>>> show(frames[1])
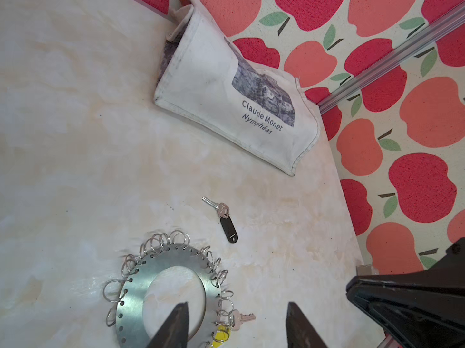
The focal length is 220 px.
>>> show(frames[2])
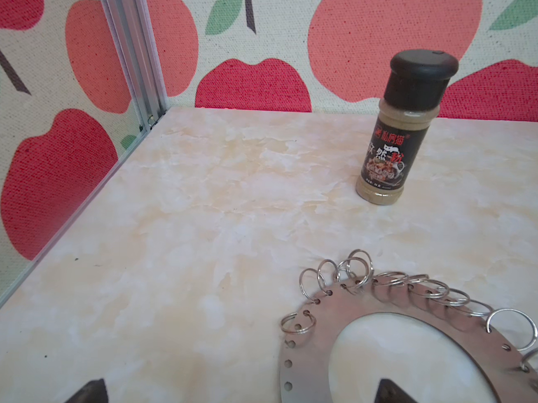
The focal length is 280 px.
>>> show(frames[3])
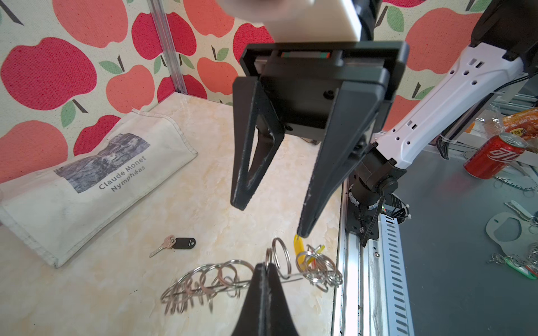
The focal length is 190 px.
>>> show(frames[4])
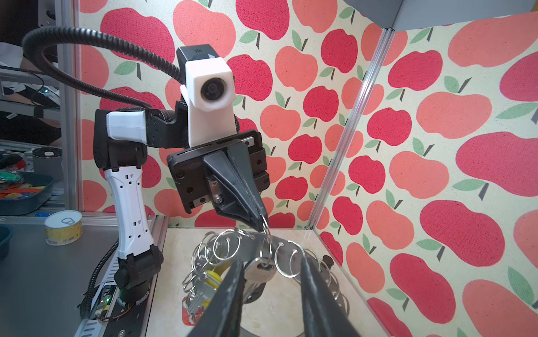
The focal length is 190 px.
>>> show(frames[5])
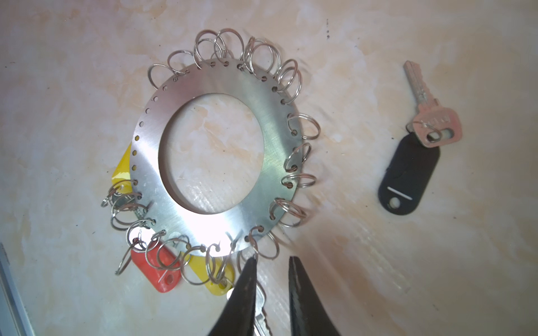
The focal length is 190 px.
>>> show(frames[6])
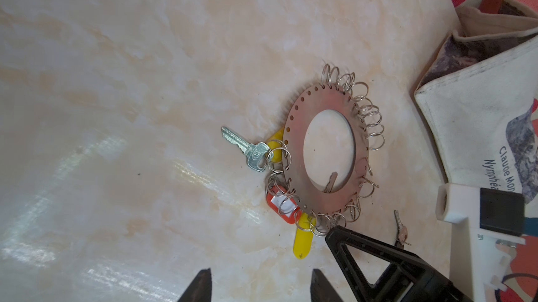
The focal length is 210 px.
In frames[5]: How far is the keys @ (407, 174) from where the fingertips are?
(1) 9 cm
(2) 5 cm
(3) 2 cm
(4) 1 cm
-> 1
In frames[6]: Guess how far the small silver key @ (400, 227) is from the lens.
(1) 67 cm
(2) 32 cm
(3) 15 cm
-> 2
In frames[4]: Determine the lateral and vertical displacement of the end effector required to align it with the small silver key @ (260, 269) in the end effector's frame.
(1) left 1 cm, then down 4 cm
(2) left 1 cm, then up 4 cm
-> 1
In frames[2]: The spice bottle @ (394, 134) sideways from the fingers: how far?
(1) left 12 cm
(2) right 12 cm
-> 2
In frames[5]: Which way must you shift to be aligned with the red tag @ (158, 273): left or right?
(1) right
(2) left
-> 2
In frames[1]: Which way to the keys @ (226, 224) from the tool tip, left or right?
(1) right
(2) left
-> 2
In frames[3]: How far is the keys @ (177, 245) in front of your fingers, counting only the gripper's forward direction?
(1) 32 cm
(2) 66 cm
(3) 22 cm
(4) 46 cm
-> 3
